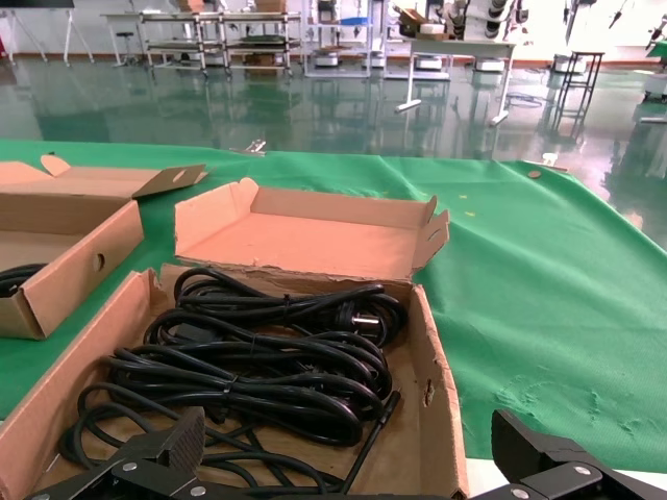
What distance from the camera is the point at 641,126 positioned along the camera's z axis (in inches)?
123.20

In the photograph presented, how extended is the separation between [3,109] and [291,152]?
14.473 ft

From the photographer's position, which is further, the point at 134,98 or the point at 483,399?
the point at 134,98

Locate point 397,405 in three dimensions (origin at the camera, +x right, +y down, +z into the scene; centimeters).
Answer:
(4.4, 11.0, 29.0)

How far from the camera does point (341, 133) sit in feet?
10.297

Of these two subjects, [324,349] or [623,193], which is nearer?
[324,349]

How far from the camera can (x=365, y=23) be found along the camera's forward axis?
4.392 m

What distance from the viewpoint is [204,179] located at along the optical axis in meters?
0.637

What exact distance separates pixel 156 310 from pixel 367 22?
4760 mm

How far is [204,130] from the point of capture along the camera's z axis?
331.8 centimetres

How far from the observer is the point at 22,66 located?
5235mm

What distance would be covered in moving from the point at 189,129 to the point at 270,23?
219.9cm

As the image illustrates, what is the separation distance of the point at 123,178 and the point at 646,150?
3262mm

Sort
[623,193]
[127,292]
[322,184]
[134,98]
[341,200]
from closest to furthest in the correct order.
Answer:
[127,292] < [341,200] < [322,184] < [623,193] < [134,98]

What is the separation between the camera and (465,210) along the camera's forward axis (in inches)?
21.34

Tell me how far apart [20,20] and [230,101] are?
3.646 meters

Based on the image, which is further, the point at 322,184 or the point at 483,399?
the point at 322,184

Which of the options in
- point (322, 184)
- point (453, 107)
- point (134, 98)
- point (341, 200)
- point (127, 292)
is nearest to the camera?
point (127, 292)

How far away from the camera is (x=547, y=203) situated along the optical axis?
0.560 meters

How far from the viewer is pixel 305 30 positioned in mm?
4667

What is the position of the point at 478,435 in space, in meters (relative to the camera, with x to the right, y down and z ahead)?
(0.094, 0.121, 0.267)

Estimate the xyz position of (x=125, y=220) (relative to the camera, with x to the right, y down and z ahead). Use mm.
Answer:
(-229, -34, 443)

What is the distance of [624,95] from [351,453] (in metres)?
4.683
